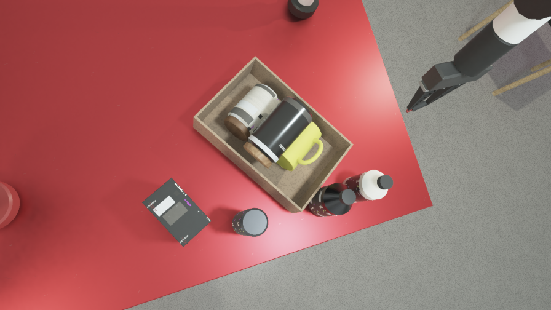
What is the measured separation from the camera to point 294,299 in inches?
56.52

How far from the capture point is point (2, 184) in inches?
24.22

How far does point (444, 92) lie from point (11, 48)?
865 millimetres

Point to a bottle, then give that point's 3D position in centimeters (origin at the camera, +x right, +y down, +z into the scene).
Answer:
(332, 200), at (11.4, 9.2, 66.8)

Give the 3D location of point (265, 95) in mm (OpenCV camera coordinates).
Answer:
(-21, -131, 732)

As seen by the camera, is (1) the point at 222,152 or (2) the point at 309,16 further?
(2) the point at 309,16

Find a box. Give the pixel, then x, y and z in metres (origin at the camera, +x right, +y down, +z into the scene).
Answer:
[176,211], at (-0.162, 0.093, 0.546)

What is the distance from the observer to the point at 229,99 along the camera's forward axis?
788mm

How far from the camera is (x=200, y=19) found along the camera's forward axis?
0.82 metres

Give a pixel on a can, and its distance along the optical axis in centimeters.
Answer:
(250, 222), 61.0 centimeters

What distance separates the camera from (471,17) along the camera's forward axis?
2049 millimetres

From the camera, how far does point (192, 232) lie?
54.6 cm

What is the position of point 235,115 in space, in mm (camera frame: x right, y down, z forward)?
(-85, -84, 713)

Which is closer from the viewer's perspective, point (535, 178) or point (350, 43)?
point (350, 43)

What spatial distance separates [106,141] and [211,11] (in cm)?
40.3

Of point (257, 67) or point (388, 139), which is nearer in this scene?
point (257, 67)

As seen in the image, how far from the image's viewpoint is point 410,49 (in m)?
1.88

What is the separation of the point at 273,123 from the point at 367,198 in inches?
10.57

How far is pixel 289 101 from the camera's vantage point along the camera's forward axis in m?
0.67

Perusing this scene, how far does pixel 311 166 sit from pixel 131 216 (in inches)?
16.25
